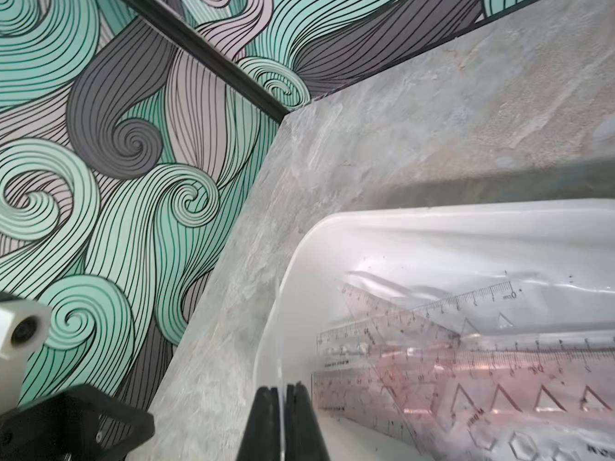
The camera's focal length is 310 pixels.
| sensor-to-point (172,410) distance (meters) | 0.480 |
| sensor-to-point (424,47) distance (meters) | 0.398 |
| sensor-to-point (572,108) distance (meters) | 0.215 |
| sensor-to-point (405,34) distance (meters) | 0.397 |
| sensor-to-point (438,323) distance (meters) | 0.215 |
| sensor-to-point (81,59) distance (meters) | 0.493 |
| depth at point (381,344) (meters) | 0.242 |
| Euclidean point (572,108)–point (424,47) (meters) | 0.232 |
